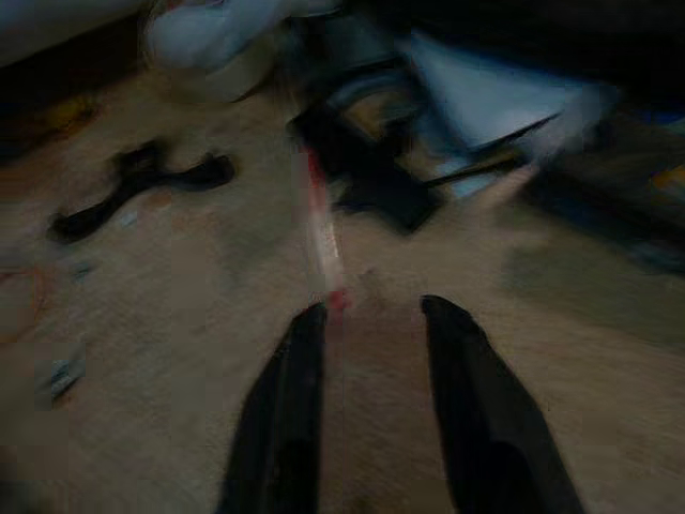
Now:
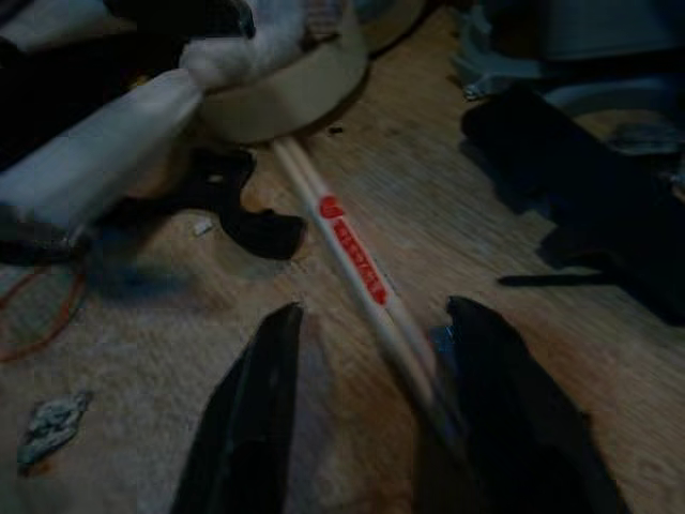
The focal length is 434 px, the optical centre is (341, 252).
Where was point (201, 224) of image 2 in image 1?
[136, 223]
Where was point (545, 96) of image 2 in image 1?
[335, 105]
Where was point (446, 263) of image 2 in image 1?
[295, 214]
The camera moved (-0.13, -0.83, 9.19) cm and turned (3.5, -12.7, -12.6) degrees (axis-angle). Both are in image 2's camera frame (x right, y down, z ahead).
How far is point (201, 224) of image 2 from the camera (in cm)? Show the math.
Same point in image 1: (136, 223)
Lens distortion: small
With the camera's turn undone = (136, 223) rotated by (-3.5, 12.7, 12.6) degrees = (251, 220)
Disparity in x = 251 - 201 = 50 px
Pixels from centre = 251 - 341 = -90 px
Depth = (focal length · move right - pixels from centre · move ahead) / disparity = (434 · (-0.13) - (-90) · 9.19) / 50 = (-56.42 - (-827.1)) / 50 = 770.68 / 50 = 15.4 cm
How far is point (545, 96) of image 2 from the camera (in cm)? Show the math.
Same point in image 1: (335, 105)
Lens distortion: small
With the camera's turn undone = (335, 105) rotated by (-3.5, 12.7, 12.6) degrees = (461, 143)
Disparity in x = 461 - 545 = -84 px
Pixels from centre = 461 - 341 = 120 px
Depth = (focal length · move right - pixels from centre · move ahead) / disparity = (434 · (-0.13) - 120 · 9.19) / (-84) = (-56.42 - 1102.8) / (-84) = -1159.22 / (-84) = 13.8 cm
